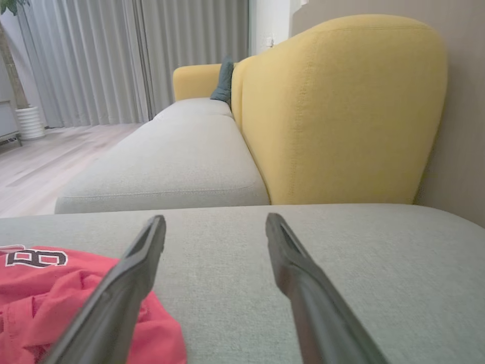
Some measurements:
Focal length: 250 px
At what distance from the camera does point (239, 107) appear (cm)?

The camera is 164.9 centimeters from point (239, 107).

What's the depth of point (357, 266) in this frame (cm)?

The camera is 29.4 centimeters from point (357, 266).

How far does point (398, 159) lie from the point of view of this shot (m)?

Approximately 0.542 meters.

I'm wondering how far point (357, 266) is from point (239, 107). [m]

Estimated: 1.479 meters.

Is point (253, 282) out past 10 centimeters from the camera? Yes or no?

yes

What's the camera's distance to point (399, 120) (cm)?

Estimated at 51.1 centimeters.

